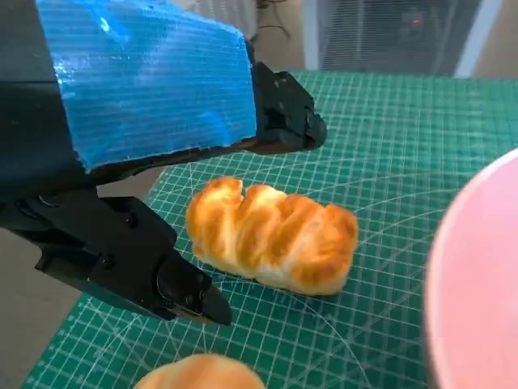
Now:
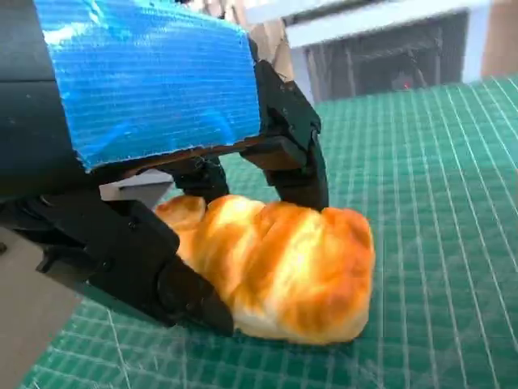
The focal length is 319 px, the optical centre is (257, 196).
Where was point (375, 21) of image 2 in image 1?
out of view
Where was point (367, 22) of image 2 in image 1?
out of view
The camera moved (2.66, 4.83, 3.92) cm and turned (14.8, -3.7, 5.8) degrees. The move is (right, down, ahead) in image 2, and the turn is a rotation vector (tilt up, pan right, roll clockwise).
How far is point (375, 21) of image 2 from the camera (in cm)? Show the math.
Same point in image 1: out of view, so can't triangulate
Depth ≈ 83.7 cm
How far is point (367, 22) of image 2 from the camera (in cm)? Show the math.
Same point in image 1: out of view, so can't triangulate
Depth ≈ 84.4 cm
